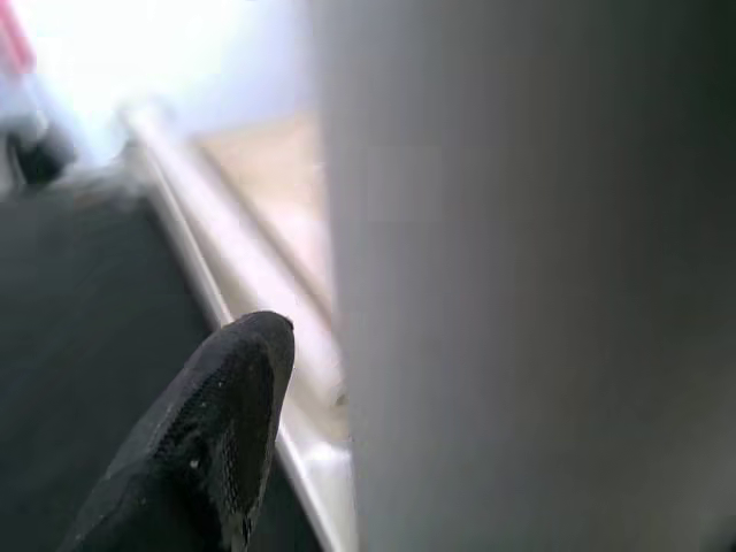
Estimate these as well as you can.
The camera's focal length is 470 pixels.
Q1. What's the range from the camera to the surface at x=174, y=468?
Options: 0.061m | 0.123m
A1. 0.061m

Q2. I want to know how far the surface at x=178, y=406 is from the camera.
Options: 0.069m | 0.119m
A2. 0.069m

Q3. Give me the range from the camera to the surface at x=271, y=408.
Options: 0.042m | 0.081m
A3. 0.081m

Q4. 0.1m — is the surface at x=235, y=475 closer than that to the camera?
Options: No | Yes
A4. Yes

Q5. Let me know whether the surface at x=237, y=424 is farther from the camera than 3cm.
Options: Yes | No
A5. Yes

